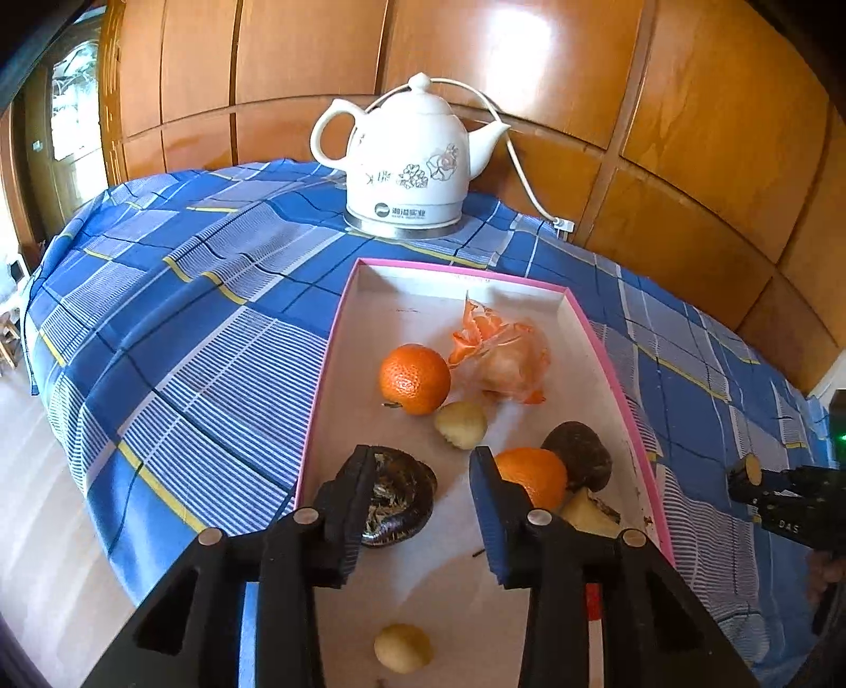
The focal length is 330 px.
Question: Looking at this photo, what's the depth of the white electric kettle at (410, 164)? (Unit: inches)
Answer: The white electric kettle at (410, 164) sits about 11.3 in away.

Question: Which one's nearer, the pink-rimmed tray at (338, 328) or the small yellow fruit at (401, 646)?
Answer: I'd say the small yellow fruit.

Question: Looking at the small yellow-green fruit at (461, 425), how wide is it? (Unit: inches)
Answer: I'd estimate 1.1 in.

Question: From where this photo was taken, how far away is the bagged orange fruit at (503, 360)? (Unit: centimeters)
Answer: Close to 17.5 cm.

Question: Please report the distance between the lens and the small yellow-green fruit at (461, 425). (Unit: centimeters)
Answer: I'd estimate 17.1 cm.

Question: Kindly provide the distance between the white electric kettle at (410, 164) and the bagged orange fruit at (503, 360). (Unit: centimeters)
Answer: 24.0 cm

